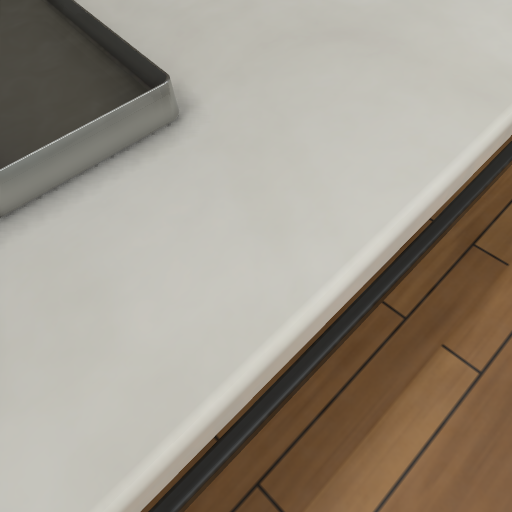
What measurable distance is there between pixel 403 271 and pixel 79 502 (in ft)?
2.794

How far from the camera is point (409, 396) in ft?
3.559

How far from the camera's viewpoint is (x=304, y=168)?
1.633 ft

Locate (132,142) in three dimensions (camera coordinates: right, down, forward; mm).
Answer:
(-151, -139, 543)

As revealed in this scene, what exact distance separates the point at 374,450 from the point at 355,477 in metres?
0.075

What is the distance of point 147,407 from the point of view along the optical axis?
362 mm

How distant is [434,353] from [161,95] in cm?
94.6

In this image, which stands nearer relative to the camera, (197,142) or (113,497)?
(113,497)

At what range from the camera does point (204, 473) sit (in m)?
0.818

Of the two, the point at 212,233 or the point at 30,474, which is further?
the point at 212,233

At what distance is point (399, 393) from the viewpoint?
1.091 metres

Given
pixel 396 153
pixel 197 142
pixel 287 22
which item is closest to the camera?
pixel 396 153

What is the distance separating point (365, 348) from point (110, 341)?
88.7 cm

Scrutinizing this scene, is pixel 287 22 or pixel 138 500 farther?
pixel 287 22

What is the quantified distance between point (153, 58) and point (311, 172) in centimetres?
33.0

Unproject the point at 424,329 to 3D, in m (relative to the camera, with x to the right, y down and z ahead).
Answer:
(0.448, 0.195, 1.178)

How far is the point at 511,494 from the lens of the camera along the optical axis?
95.1 cm

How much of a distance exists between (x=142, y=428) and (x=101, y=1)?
73.2 centimetres

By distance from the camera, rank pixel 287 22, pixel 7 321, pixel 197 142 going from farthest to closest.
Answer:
pixel 287 22 → pixel 197 142 → pixel 7 321

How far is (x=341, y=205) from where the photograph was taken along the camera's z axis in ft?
1.519

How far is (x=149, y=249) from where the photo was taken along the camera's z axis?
0.453m

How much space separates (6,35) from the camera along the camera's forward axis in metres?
0.720

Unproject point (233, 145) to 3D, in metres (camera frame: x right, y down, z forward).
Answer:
(-0.027, -0.132, 0.530)
